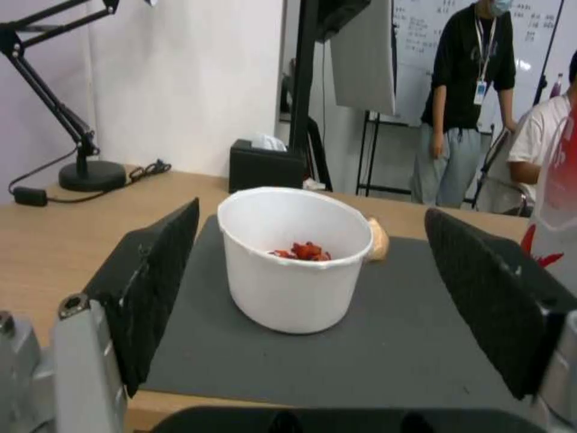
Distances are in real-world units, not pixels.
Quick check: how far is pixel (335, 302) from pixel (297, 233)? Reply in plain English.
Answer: The real-world distance between pixel (335, 302) and pixel (297, 233) is approximately 6.8 inches.
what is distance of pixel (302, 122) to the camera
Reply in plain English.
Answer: Pixel (302, 122) lies at roughly 39.4 inches from the camera.
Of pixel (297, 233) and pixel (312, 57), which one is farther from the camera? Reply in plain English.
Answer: Checking pixel (312, 57) against pixel (297, 233), the farther from the camera turns out to be pixel (312, 57).
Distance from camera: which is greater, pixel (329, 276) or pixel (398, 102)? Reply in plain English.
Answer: Between pixel (329, 276) and pixel (398, 102), the object deeper in the scene is pixel (398, 102).
